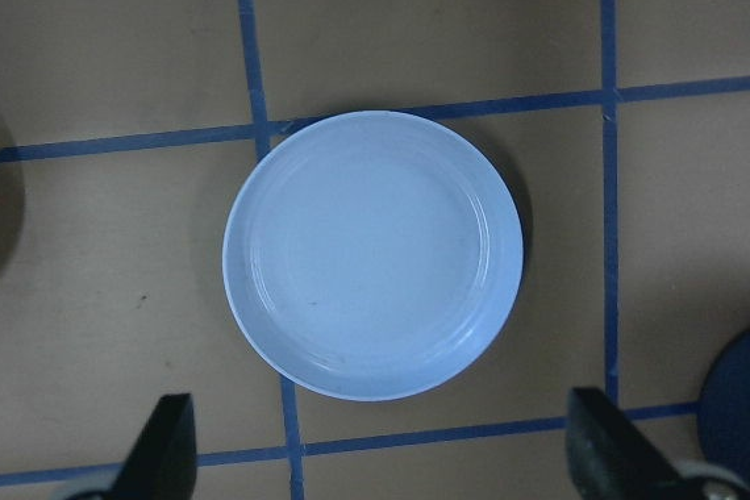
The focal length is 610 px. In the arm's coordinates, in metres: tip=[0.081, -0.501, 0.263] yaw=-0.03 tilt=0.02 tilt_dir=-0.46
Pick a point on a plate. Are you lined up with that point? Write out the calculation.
Plate: at (374, 233)
Going straight down, the gripper lands at: (343, 229)
Error right in the picture ≈ 0.021 m
Error up in the picture ≈ -0.004 m
Picture right, in the arm's axes = (cos(yaw), sin(yaw)) = (cos(-0.03), sin(-0.03)) = (1.000, -0.030)
Picture up, in the arm's axes = (-sin(yaw), cos(yaw)) = (0.030, 1.000)
Move = error right × picture right + error up × picture up = 0.021 × (1.000, -0.030) + (-0.004) × (0.030, 1.000) = (0.021, -0.005) m
Target = tip + move = (0.081, -0.501) + (0.021, -0.005) = (0.102, -0.506) m
Length of the move = √(0.021² + (-0.005)²) = 0.022 m
Lined up (within 0.02 m)? 0.022 ≥ 0.02, so no
